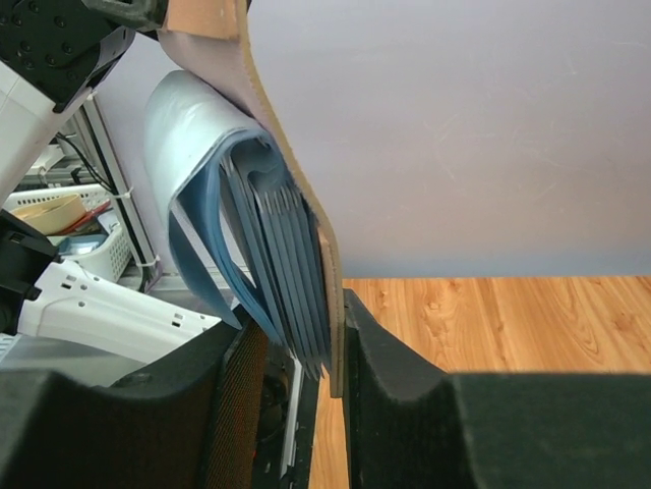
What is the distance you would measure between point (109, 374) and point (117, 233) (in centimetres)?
23.3

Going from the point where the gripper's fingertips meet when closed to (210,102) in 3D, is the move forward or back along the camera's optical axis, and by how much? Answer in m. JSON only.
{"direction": "back", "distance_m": 0.047}

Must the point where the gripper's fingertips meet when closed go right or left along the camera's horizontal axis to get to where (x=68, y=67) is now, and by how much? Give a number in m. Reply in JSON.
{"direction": "left", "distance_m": 0.148}

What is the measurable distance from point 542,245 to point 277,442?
0.52m

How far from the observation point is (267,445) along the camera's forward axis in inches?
19.85

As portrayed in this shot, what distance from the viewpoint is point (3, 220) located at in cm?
39.1

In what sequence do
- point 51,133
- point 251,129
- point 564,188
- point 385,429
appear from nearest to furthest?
point 385,429, point 251,129, point 51,133, point 564,188

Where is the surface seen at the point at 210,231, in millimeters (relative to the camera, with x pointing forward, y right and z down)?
(101, -27, -3)

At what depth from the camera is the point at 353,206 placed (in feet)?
2.31

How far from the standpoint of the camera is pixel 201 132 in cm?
9.3

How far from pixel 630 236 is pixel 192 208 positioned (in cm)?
79.6

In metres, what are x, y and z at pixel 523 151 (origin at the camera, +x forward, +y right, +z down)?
(0.634, 0.287, -0.135)

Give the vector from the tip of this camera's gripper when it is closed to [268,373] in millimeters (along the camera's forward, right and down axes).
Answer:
(285, -50, 109)

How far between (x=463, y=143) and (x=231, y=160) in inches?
23.37

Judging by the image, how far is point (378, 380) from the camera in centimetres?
7.2

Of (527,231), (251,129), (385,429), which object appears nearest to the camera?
(385,429)

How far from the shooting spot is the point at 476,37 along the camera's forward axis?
0.55m

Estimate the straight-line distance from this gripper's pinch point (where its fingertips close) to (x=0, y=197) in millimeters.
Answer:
297

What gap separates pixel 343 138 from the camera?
0.64 meters

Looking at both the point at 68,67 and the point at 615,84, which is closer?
the point at 68,67

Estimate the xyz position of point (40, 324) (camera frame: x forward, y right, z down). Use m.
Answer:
(0.381, -0.252, 0.071)

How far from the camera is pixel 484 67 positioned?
57.0cm

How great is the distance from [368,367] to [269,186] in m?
0.04

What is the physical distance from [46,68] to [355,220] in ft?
1.69

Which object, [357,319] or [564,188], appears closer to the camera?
[357,319]

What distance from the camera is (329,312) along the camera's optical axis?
0.12 metres
